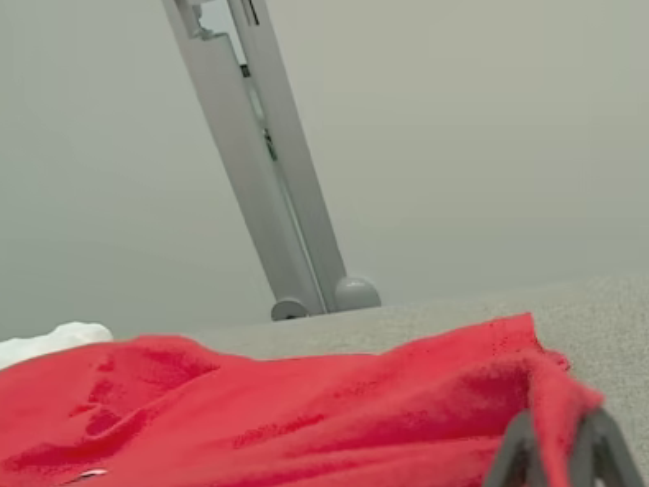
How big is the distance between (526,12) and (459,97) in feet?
0.283

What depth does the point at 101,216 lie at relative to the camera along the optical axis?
31.03 inches

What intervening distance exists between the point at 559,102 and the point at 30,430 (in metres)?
0.476

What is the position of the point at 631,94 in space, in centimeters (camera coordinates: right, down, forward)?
(24.7, -12.4, 64.6)

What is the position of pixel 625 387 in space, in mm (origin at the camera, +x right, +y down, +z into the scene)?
(118, 56, 306)

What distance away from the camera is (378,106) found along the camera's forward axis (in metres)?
0.704

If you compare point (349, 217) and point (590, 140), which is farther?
point (349, 217)

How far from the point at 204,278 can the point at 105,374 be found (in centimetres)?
42.1

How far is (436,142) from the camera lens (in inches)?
27.75

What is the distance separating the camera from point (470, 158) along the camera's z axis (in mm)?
703

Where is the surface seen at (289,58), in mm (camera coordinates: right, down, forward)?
(-23, -146, 706)

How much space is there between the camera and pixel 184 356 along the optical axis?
1.206 ft

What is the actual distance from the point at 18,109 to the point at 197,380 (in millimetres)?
479

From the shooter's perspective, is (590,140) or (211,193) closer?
(590,140)

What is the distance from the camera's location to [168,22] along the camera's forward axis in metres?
0.706

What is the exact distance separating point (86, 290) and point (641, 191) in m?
0.514

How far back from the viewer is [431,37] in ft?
2.199

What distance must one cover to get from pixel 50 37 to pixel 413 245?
1.076ft

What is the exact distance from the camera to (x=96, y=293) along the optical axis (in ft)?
2.697

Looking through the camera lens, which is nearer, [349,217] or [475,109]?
[475,109]

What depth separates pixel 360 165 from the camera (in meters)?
0.730
